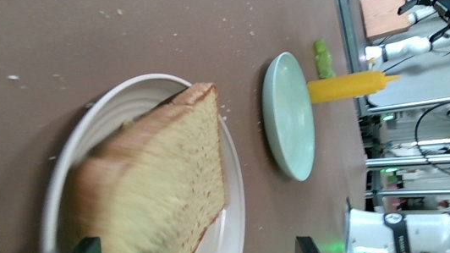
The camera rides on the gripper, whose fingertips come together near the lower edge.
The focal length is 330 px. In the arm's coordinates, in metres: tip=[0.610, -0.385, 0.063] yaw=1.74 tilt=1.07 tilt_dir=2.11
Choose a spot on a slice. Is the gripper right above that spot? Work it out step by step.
Slice: at (146, 192)
Where the gripper would land: (131, 238)
Error right in the picture ~ 0.008 m
Error up in the picture ~ 0.026 m
Picture right, in the arm's axes = (cos(yaw), sin(yaw)) = (cos(1.74), sin(1.74)) = (-0.168, 0.986)
Picture up, in the arm's axes = (-sin(yaw), cos(yaw)) = (-0.986, -0.168)
Move = error right * picture right + error up * picture up = 0.008 * (-0.168, 0.986) + 0.026 * (-0.986, -0.168) = (-0.027, 0.004) m
Target = tip + move = (0.610, -0.385) + (-0.027, 0.004) = (0.583, -0.381) m
Length of the move = sqrt((-0.027)**2 + 0.004**2) = 0.027 m
Lined up (within 0.02 m)? 0.027 >= 0.02, so no
